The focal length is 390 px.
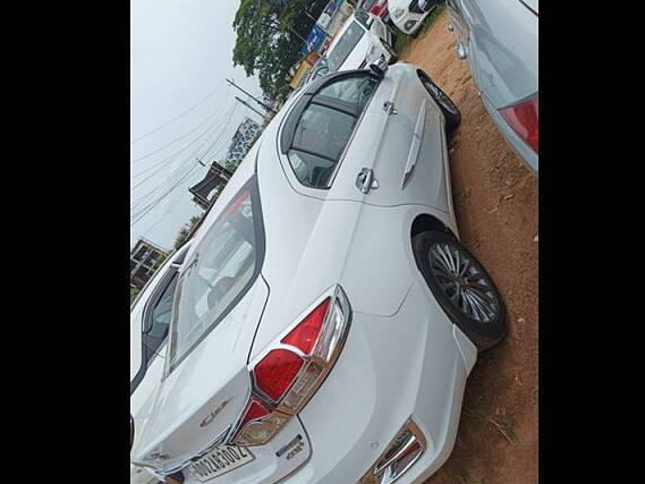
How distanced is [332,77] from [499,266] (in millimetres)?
1593

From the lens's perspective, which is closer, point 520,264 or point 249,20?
point 520,264

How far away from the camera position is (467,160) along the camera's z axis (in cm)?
292

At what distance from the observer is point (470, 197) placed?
2.61 meters

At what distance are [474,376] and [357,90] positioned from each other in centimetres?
186

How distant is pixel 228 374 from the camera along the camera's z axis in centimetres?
123

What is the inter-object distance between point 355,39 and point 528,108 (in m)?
7.51

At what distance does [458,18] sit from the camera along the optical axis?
181 centimetres

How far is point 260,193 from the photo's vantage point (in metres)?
1.84

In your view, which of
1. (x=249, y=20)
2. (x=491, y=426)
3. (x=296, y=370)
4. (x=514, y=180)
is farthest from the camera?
(x=249, y=20)

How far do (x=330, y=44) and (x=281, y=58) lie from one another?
3.86 feet

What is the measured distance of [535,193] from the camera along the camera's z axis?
6.97 feet

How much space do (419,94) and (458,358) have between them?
193 centimetres

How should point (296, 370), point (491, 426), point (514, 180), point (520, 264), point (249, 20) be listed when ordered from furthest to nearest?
point (249, 20) > point (514, 180) > point (520, 264) > point (491, 426) > point (296, 370)

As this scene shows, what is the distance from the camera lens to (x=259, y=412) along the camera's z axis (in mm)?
1208

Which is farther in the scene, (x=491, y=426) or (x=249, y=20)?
(x=249, y=20)

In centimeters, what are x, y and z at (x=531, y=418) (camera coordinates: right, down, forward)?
(84, 72, 152)

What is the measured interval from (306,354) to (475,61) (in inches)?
53.8

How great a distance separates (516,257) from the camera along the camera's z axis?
6.63 ft

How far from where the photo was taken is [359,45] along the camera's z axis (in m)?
6.57

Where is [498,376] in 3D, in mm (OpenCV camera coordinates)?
(786, 603, 1690)

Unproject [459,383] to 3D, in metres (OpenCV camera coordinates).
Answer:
(0.52, 0.53, 1.43)
